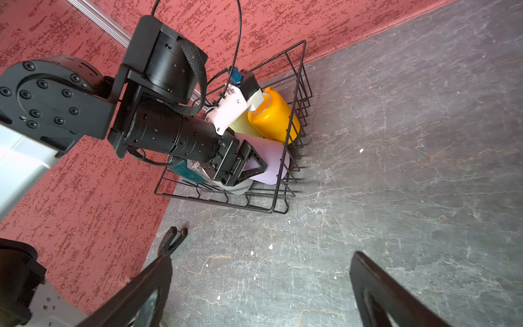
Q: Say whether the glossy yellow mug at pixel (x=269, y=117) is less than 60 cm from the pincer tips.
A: yes
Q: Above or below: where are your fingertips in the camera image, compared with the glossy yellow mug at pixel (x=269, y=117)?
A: below
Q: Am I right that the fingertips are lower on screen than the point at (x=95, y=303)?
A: no
